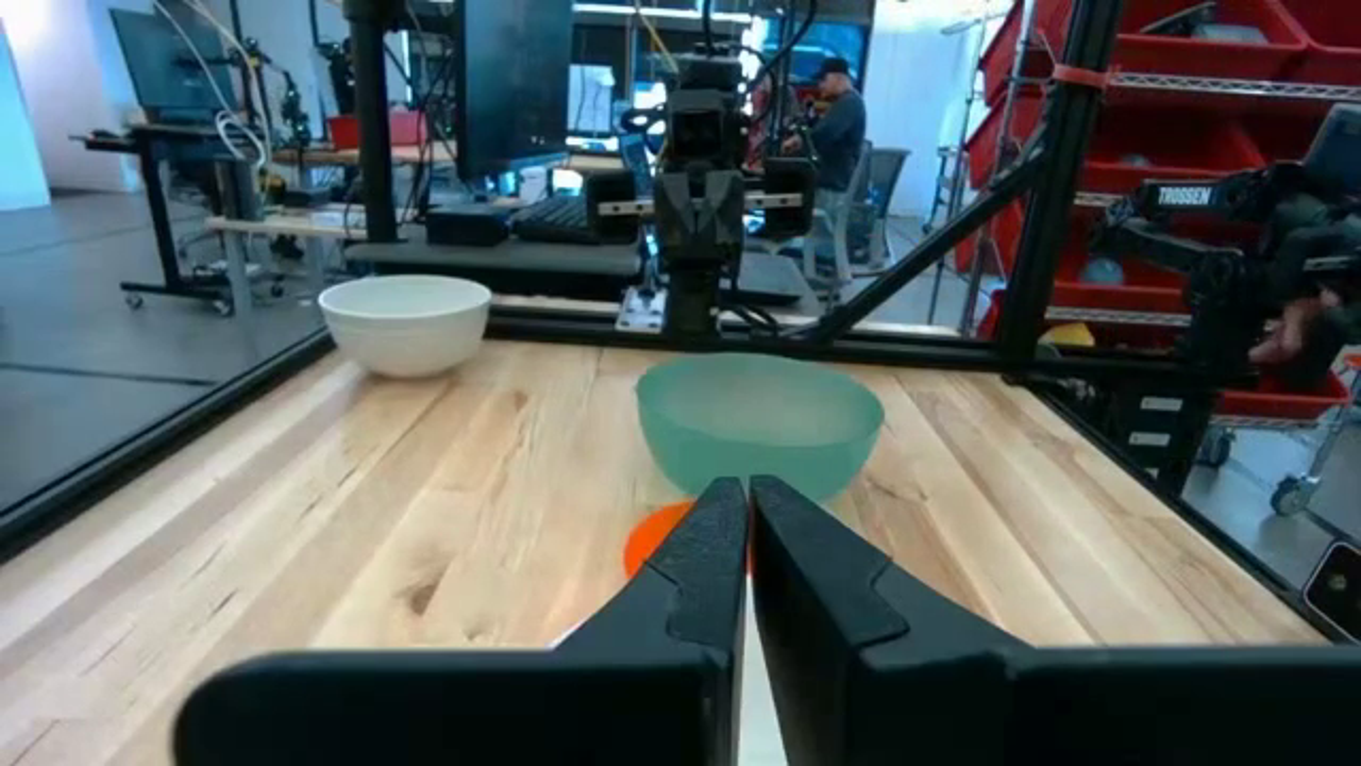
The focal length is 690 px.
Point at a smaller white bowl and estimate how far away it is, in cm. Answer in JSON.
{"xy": [405, 320], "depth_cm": 58.0}
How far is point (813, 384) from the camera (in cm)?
54.5
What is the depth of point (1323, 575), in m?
0.383
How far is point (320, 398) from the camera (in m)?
0.585
